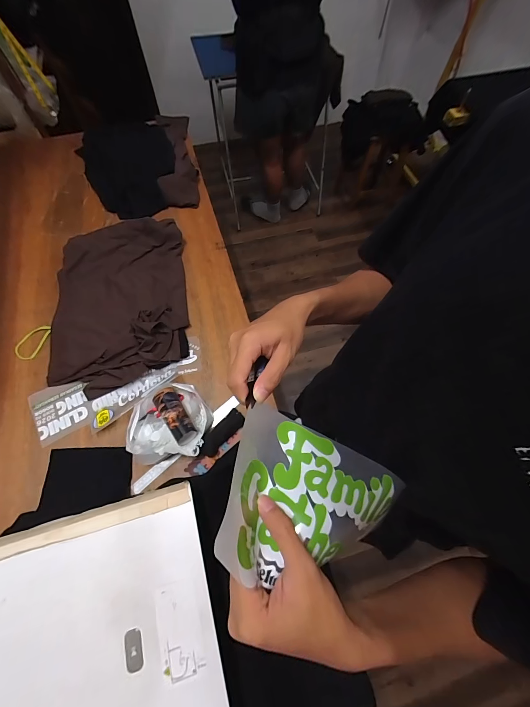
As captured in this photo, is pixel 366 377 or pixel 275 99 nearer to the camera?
pixel 366 377

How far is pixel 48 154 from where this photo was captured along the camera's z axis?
1.130 meters

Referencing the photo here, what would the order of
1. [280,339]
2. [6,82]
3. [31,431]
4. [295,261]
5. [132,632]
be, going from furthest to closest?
[295,261], [6,82], [31,431], [132,632], [280,339]

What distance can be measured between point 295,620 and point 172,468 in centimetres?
55.3

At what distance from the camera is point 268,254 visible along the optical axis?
2.024 metres

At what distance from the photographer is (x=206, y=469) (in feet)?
2.277

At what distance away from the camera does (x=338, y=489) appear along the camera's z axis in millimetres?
285

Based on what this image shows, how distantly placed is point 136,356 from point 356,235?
1887mm

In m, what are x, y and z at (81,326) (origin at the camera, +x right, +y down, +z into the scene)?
(-0.522, -0.077, 0.829)

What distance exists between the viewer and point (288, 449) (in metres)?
0.292

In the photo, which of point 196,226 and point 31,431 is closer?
point 31,431

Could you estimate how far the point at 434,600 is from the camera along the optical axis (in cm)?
28.1

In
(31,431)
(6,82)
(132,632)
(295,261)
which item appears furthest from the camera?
(295,261)

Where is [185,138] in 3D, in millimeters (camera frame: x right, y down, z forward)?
(-329, -893, 1210)

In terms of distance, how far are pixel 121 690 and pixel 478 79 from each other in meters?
2.420

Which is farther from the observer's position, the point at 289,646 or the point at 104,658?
the point at 104,658

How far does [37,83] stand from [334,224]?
5.674 ft

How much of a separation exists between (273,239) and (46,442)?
5.927 feet

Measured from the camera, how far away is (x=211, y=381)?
0.800 metres

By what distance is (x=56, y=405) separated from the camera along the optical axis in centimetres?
75.3

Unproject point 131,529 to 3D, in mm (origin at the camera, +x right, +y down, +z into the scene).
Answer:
(-227, 298, 496)

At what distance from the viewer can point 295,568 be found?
22.2 cm

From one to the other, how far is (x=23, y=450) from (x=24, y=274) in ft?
1.856
